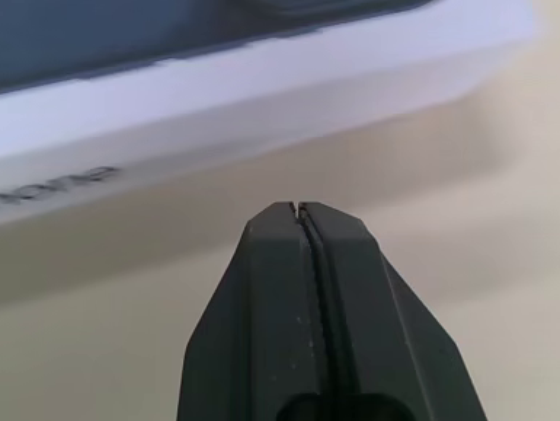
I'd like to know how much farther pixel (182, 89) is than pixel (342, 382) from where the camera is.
About 25 mm
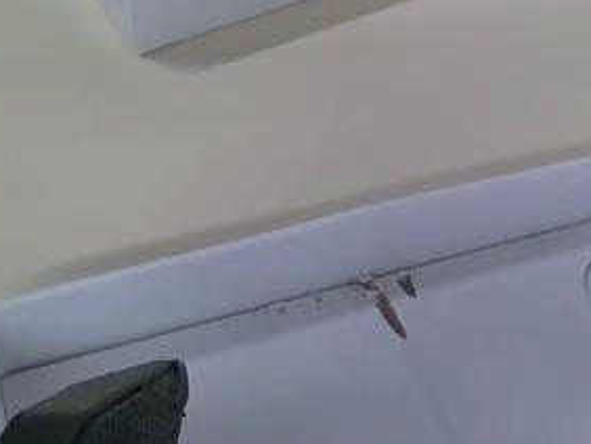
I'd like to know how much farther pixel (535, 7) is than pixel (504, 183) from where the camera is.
About 55 mm
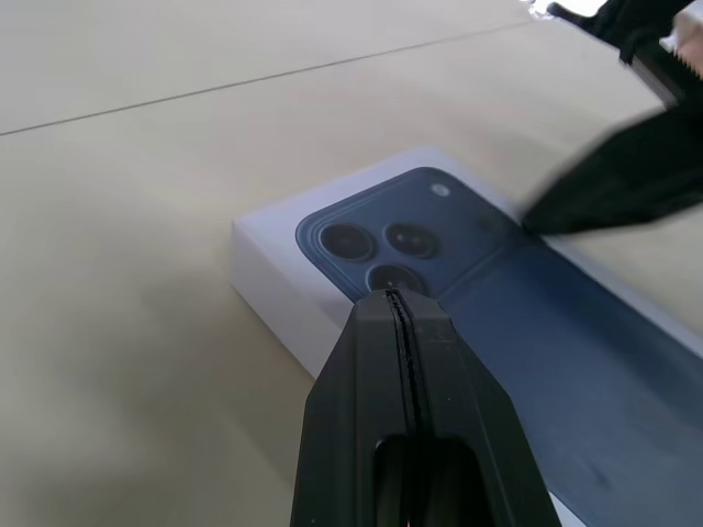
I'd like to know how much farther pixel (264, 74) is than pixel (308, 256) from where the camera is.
About 113 mm
